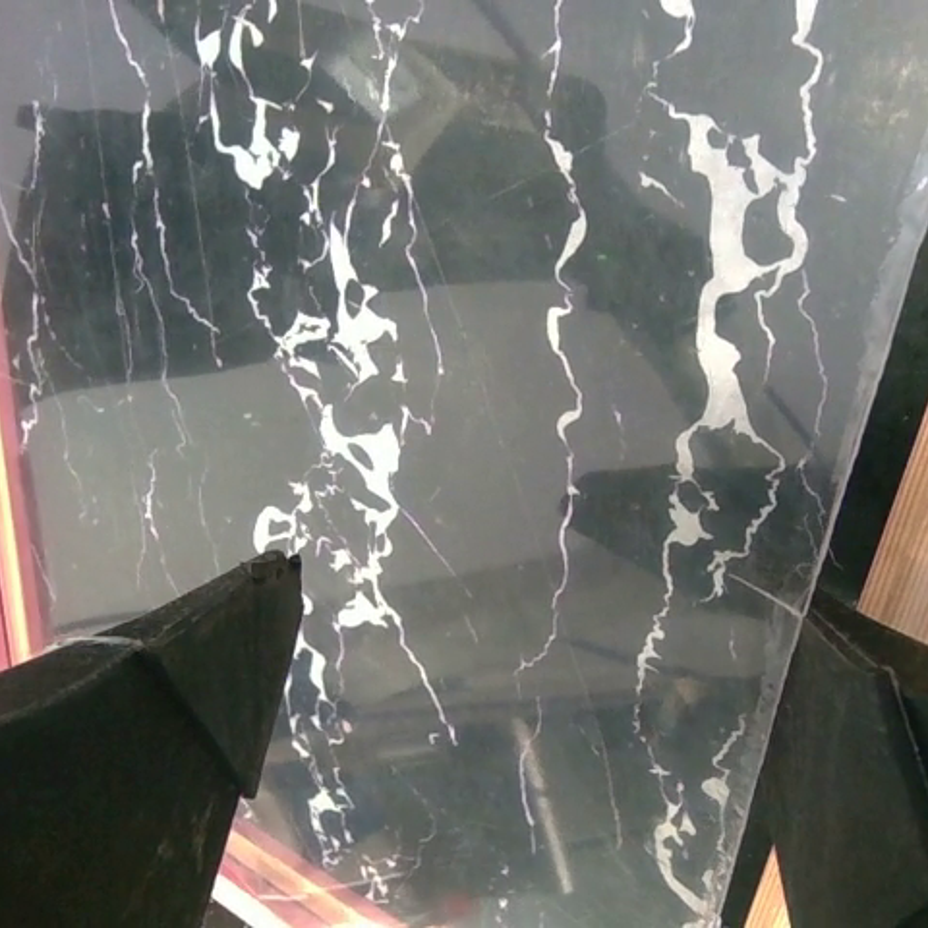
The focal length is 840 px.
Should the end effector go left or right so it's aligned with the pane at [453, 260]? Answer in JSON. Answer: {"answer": "left"}
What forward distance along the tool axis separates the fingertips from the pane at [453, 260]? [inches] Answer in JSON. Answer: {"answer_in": 3.3}
